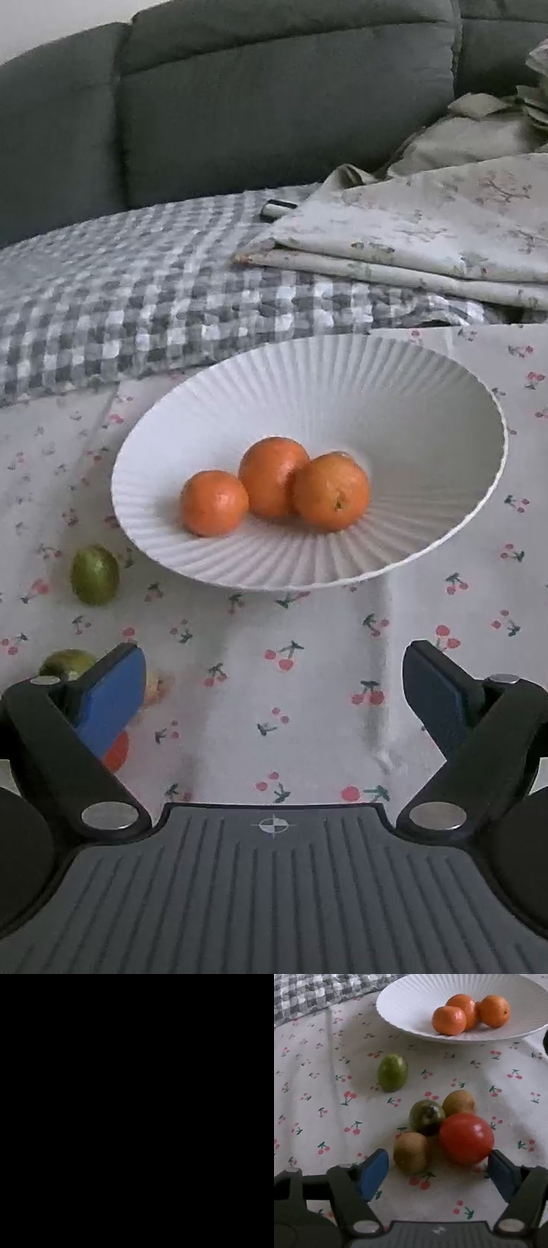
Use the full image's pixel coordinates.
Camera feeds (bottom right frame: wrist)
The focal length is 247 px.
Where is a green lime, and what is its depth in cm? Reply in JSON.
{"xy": [392, 1071], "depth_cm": 21.4}
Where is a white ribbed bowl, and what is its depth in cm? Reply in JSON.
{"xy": [409, 1006], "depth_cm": 29.7}
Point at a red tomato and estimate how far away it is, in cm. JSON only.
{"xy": [466, 1138], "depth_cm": 15.4}
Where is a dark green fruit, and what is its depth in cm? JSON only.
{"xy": [427, 1117], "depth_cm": 17.2}
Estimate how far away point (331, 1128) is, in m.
0.199
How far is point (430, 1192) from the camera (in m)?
0.157
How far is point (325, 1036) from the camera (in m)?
0.304
